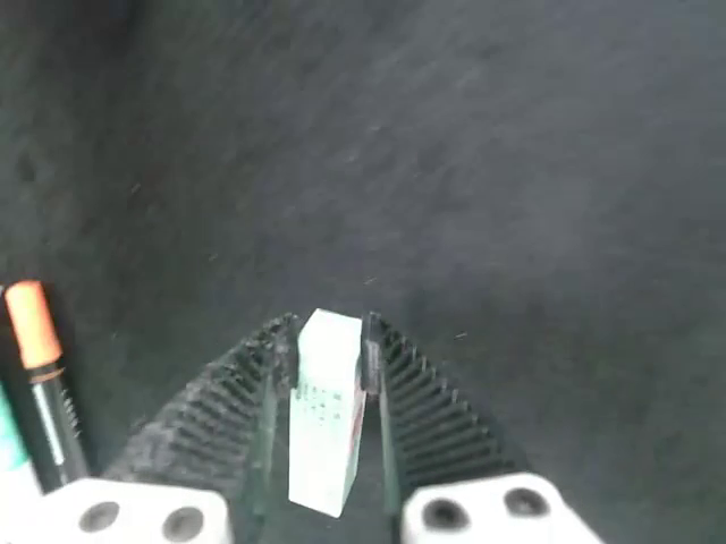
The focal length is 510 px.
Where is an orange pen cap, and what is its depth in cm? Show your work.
Location: (31, 323)
Edge pixels: (21, 282), (45, 366)
Size in pixels = sqrt((45 - 21)^2 + (366 - 282)^2) = 87 px
True size ≈ 3.0 cm
Depth = focal length * true size / size in pixels = 510 * 3.0 / 87 = 17.6 cm
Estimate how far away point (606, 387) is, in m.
0.188
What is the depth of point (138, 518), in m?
0.073
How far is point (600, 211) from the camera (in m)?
0.178
